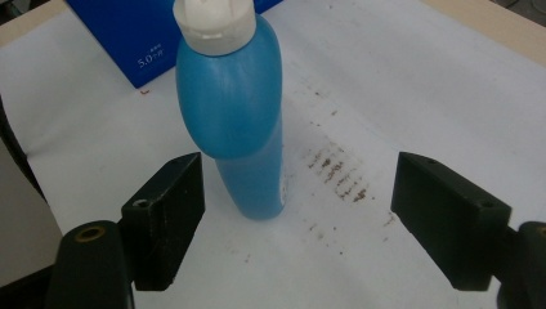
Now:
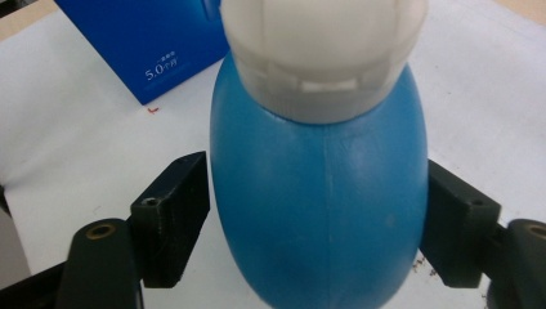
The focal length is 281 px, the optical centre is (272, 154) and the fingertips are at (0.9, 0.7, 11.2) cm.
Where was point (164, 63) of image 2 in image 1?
[152, 54]
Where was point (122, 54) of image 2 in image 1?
[120, 46]
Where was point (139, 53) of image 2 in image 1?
[133, 44]
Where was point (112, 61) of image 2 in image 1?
[112, 51]
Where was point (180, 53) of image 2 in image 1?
[165, 45]
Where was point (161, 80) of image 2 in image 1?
[151, 67]
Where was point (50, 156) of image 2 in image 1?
[62, 130]
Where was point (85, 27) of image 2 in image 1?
[93, 24]
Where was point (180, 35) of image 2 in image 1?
[164, 30]
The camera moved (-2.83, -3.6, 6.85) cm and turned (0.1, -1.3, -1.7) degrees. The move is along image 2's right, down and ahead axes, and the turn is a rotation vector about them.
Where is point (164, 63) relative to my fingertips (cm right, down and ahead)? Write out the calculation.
Match in image 1: (152, 54)
Lens distortion: small, but the parallax is too slight for a reliable depth
Estimated depth: about 25.4 cm
Right of the camera = (x - centre x) * depth / focal length = (164 - 272) * 25.4 / 281 = -9.8 cm
Down from the camera = (y - centre y) * depth / focal length = (63 - 154) * 25.4 / 281 = -8.2 cm
From the fingertips = (right, down, depth) - fingertips = (-9.8, -8.2, 25.4) - (0.9, 0.7, 11.2) = (-10.7, -8.9, 14.2) cm
Is that point where the fingertips would close? no
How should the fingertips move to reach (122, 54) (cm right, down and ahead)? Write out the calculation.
Match in image 1: (120, 46)
Lens distortion: small, but the parallax is too slight for a reliable depth
Estimated depth: about 22.4 cm
Right of the camera = (x - centre x) * depth / focal length = (122 - 272) * 22.4 / 281 = -12.0 cm
Down from the camera = (y - centre y) * depth / focal length = (54 - 154) * 22.4 / 281 = -8.0 cm
From the fingertips = (right, down, depth) - fingertips = (-12.0, -8.0, 22.4) - (0.9, 0.7, 11.2) = (-12.9, -8.7, 11.2) cm
Is that point where the fingertips would close? no
